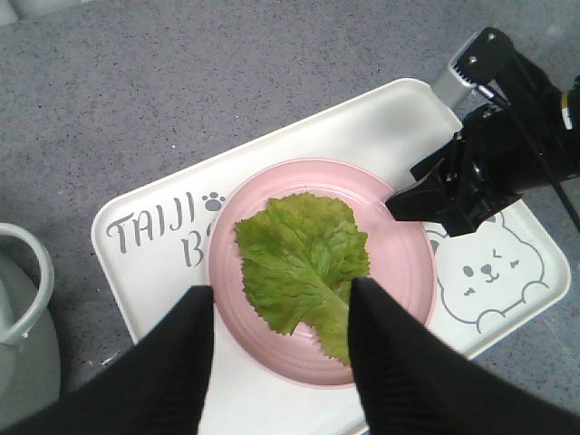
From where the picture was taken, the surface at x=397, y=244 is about 16.1 in away.
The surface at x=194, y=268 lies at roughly 15.4 in from the camera.
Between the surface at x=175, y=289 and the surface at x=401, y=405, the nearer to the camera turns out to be the surface at x=401, y=405.
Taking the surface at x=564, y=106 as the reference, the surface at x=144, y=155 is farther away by 5.9 in.
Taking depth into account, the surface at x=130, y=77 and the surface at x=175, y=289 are 9.0 in apart.
